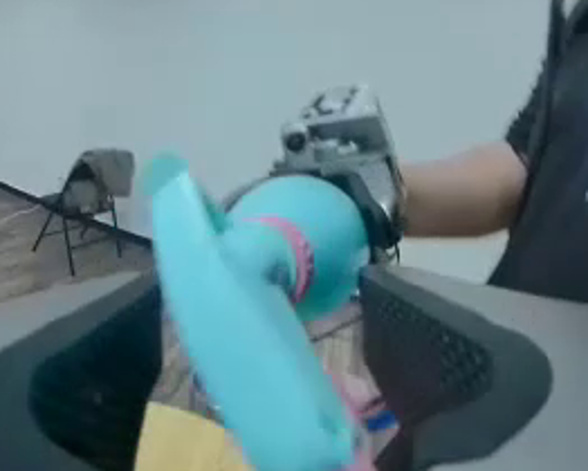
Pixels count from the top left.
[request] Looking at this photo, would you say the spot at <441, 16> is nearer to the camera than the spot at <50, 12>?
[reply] yes
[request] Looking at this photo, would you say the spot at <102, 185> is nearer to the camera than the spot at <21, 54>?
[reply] yes
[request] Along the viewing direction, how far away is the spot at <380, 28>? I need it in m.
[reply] 2.04 m
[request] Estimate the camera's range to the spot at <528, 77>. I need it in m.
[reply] 1.99 m
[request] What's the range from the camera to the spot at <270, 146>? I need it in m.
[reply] 2.47 m
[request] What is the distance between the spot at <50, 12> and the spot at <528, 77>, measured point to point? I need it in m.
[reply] 4.40 m
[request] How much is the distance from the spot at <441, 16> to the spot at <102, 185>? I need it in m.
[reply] 2.69 m
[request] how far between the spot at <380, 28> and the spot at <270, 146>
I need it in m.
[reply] 1.20 m
